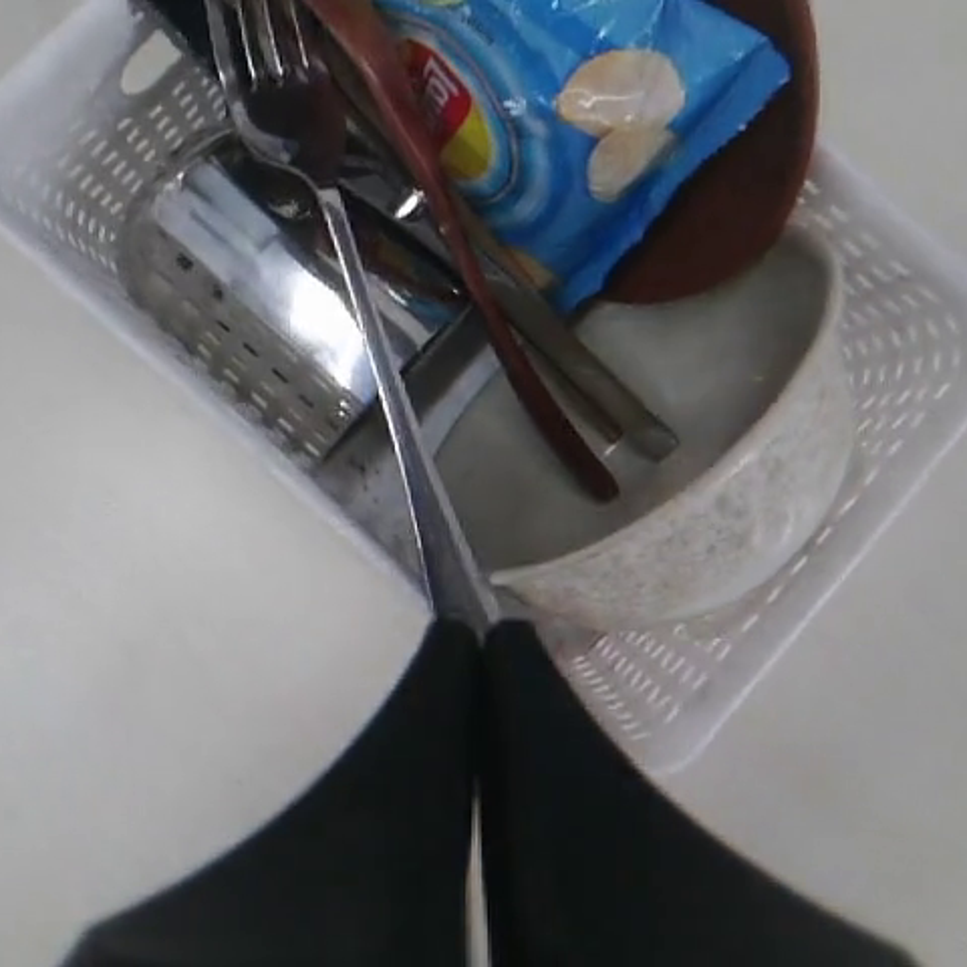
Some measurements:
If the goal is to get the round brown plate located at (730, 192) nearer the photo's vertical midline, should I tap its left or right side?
Right.

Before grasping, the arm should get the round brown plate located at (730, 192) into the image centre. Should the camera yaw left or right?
Right.

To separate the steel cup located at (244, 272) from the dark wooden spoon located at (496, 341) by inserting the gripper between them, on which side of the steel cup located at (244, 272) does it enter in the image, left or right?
Right.

